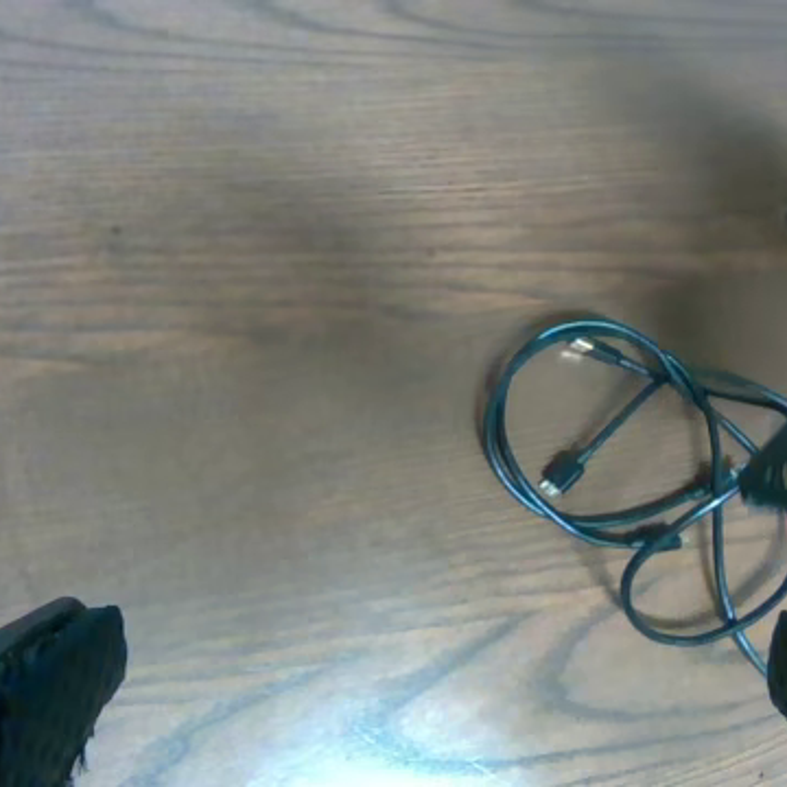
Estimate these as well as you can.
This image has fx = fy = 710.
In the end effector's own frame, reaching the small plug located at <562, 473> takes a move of 6.5 centimetres right, 15.6 centimetres down and 28.9 centimetres forward.
